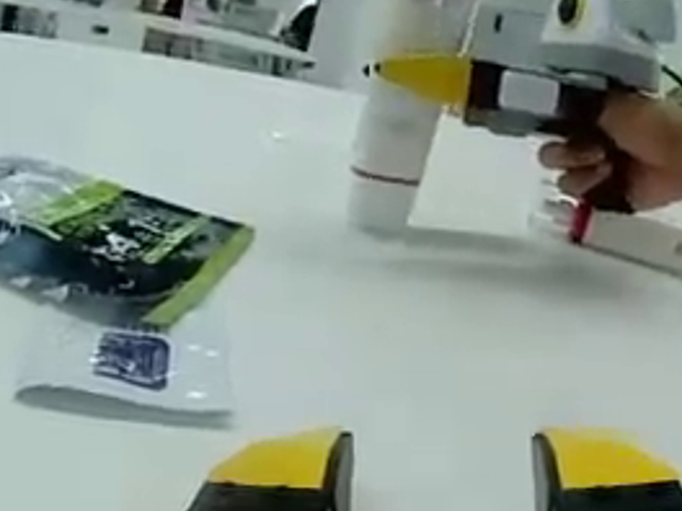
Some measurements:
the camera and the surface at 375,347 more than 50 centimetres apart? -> No
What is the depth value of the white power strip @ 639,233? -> About 37 centimetres
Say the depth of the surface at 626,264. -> About 37 centimetres
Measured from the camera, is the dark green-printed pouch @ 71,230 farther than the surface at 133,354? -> Yes
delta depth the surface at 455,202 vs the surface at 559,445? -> About 33 centimetres
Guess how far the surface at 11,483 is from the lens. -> About 10 centimetres
